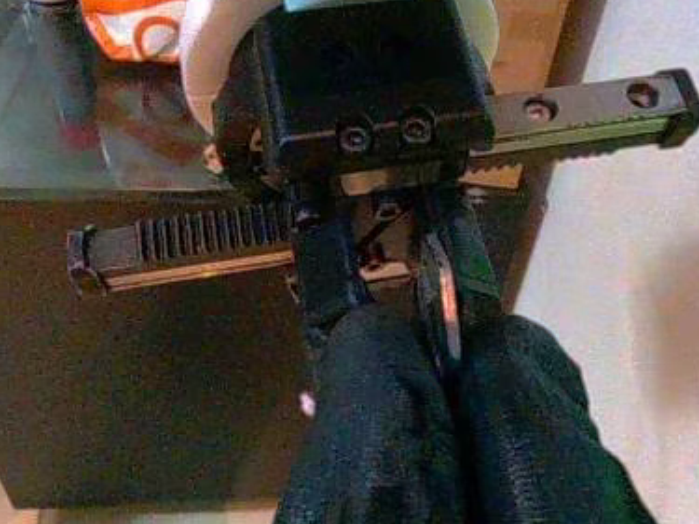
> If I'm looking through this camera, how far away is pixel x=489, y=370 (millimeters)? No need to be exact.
78
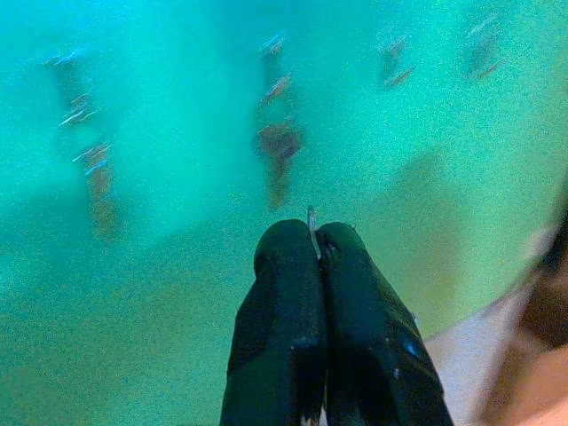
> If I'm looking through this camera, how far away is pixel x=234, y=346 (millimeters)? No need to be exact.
61
